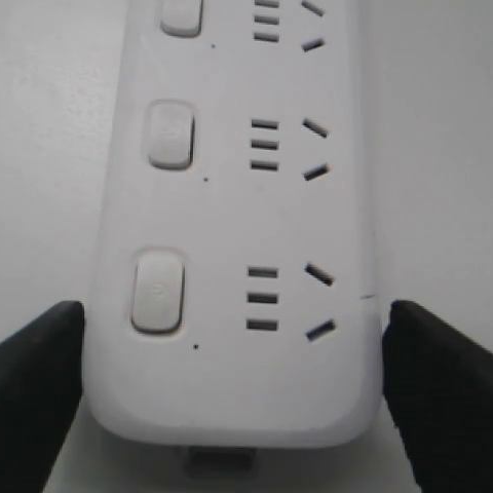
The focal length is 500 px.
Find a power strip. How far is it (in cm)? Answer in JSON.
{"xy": [233, 336], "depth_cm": 11.4}
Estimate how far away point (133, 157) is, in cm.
12.6
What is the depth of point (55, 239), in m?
0.151
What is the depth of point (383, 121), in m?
0.180
